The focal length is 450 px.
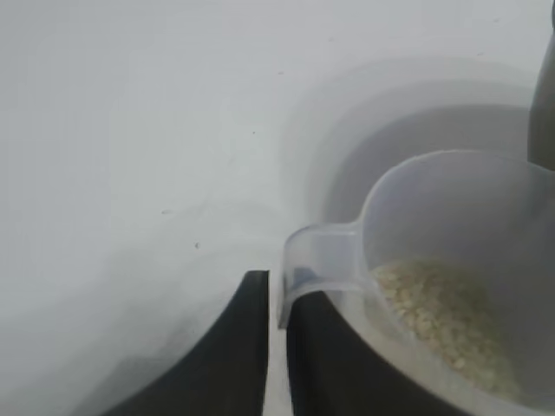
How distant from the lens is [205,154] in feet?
0.802

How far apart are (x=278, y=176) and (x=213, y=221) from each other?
0.044 metres

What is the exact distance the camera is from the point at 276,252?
209mm

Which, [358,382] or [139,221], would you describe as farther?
[139,221]

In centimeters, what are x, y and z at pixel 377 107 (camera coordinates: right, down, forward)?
(6.1, -5.5, 27.8)

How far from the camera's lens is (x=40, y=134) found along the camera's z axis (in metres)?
0.245

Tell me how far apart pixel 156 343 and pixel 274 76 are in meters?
0.182

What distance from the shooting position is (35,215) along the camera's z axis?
0.213 metres

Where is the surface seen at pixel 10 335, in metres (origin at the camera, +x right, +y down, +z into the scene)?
(-0.108, 0.056, 0.178)

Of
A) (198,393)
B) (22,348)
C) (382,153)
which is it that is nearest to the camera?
(198,393)

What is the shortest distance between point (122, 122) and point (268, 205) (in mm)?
101

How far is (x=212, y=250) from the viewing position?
0.208 metres

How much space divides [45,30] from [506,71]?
317 mm

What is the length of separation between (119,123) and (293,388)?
0.196 m

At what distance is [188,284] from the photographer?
0.196 m

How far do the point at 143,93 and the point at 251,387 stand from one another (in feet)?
0.781

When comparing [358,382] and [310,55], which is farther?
[310,55]

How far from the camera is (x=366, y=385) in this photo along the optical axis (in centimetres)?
6.7

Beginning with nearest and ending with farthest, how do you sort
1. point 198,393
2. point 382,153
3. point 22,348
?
1. point 198,393
2. point 22,348
3. point 382,153

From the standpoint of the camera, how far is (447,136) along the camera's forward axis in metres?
0.266

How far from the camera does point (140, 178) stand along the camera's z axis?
231mm

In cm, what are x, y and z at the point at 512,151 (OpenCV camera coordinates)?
(13.7, -2.6, 26.3)

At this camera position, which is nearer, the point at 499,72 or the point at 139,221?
the point at 139,221
